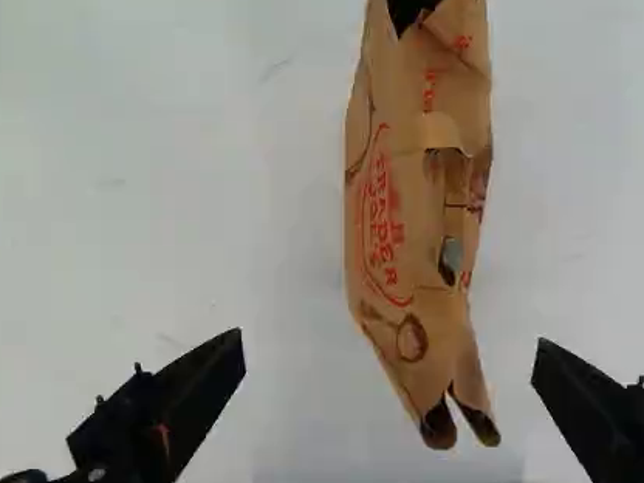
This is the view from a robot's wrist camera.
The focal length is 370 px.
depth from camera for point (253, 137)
0.554 meters

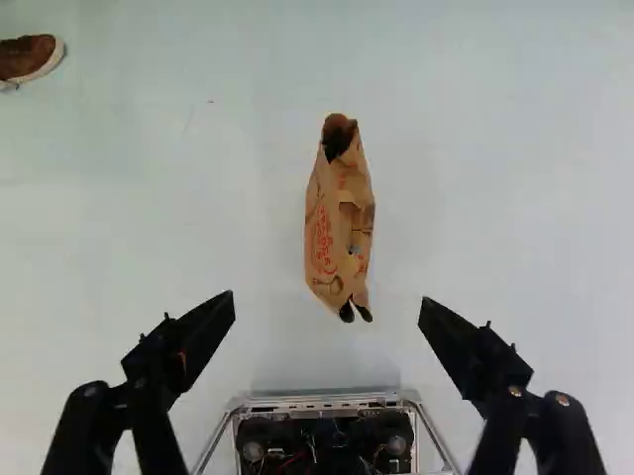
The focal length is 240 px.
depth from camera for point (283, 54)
0.687 meters

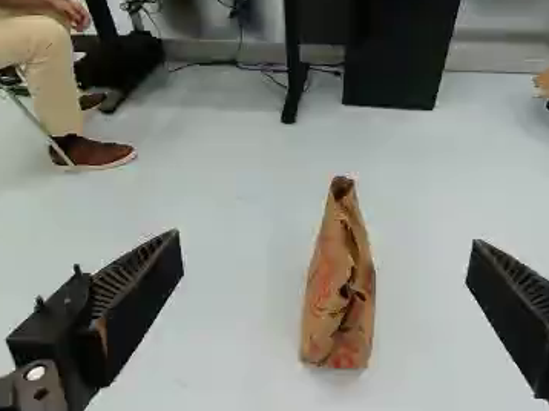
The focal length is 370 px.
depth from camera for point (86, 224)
1.333 meters

